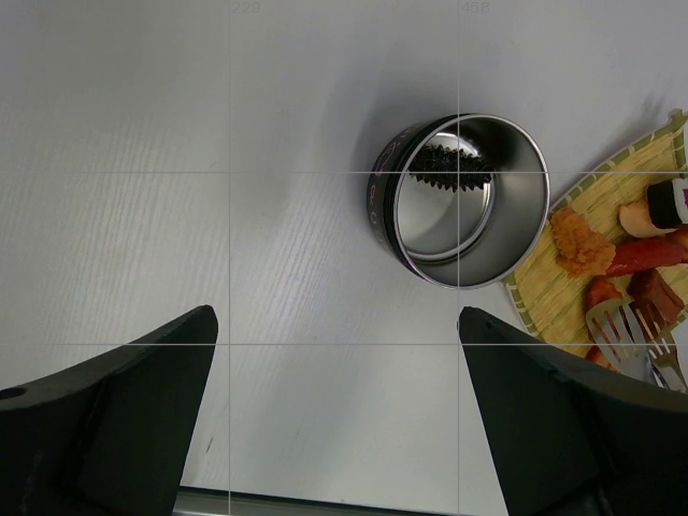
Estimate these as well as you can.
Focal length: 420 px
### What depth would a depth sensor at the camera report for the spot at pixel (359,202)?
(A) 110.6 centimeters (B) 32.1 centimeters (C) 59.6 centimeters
B

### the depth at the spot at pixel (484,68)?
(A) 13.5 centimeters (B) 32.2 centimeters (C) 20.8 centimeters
B

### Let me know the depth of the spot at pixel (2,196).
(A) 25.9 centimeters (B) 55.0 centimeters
A

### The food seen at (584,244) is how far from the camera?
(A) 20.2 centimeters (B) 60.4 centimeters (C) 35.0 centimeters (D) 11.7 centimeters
C

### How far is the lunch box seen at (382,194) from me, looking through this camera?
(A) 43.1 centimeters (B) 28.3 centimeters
B

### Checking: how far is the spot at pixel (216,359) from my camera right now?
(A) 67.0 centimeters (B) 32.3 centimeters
B

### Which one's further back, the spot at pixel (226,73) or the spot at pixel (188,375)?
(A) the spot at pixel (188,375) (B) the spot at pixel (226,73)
B

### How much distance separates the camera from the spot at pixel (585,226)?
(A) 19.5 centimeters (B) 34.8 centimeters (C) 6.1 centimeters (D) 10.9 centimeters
B

